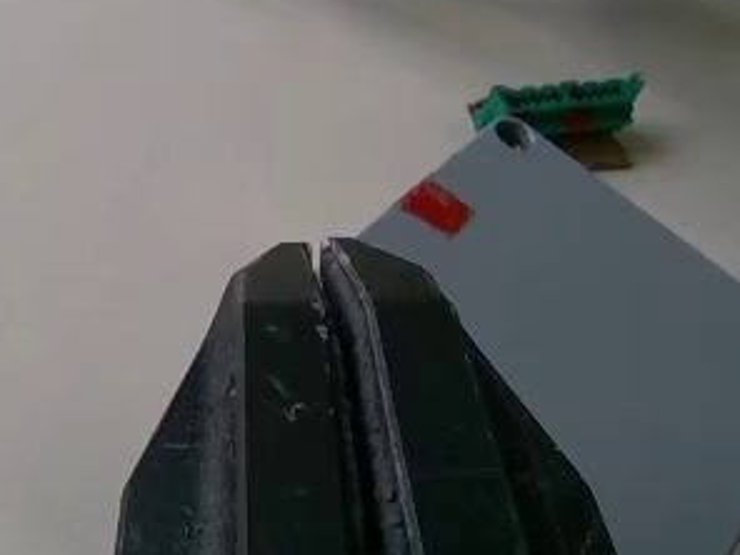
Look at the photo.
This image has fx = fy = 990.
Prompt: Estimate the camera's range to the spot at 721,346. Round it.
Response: The depth is 17 cm.

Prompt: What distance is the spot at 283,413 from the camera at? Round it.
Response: It's about 7 cm away.

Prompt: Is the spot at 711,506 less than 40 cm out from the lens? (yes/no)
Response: Yes.

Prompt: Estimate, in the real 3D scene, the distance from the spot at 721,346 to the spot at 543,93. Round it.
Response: About 11 cm apart.

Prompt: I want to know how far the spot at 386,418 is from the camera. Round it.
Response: 7 cm from the camera.

